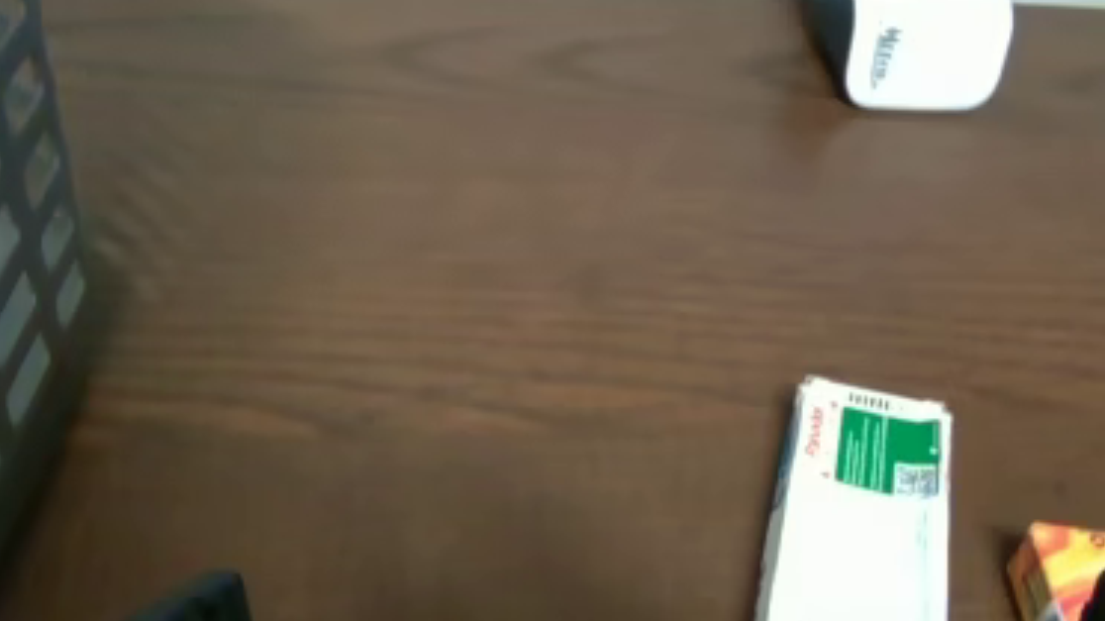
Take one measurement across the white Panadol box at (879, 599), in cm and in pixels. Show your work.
Real size ≈ 5.5 cm
Opposite edges: (761, 582), (949, 609)
Size in the image = √((949 - 761)² + (609 - 582)²) = 190 px
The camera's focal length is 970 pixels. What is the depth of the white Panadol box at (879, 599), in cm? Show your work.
Depth = focal length × real size / size in the image = 970 × 5.5 / 190 = 28.1 cm
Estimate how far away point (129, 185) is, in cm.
40.1
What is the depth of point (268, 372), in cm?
33.7
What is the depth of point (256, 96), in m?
0.46
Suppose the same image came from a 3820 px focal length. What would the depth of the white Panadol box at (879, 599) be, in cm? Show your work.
Depth = focal length × real size / size in the image = 3820 × 5.5 / 190 = 110.6 cm
